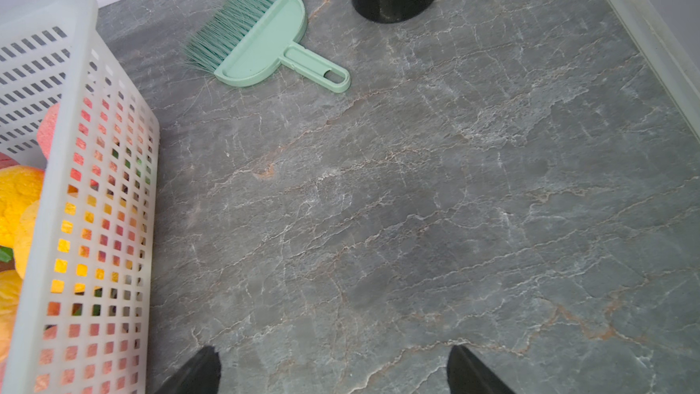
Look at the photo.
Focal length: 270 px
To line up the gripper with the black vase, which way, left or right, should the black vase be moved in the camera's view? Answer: Left
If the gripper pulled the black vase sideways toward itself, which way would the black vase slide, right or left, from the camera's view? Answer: Left
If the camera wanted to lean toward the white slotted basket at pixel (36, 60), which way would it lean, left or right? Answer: Left
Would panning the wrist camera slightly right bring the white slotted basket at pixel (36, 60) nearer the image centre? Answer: No
